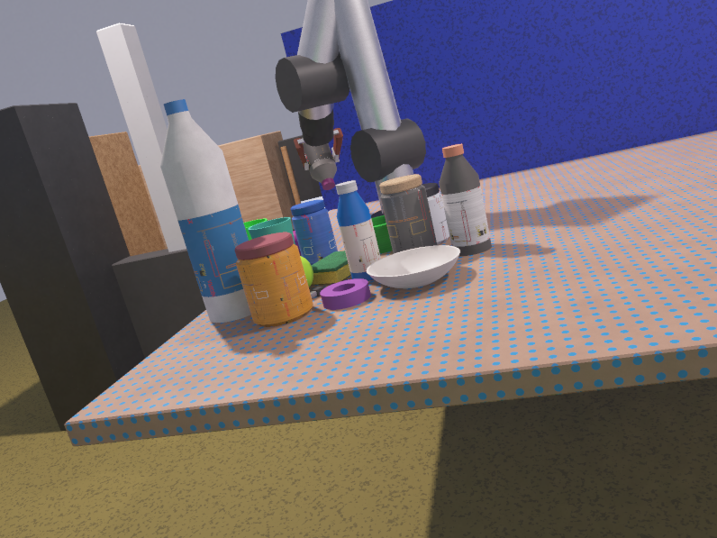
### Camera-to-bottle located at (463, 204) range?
855 mm

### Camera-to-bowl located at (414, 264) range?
858 mm

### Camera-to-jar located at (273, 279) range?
749 mm

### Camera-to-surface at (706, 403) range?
1464 mm

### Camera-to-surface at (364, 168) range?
1158 mm

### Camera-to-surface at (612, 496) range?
1234 mm

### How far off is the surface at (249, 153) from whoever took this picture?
2722 mm

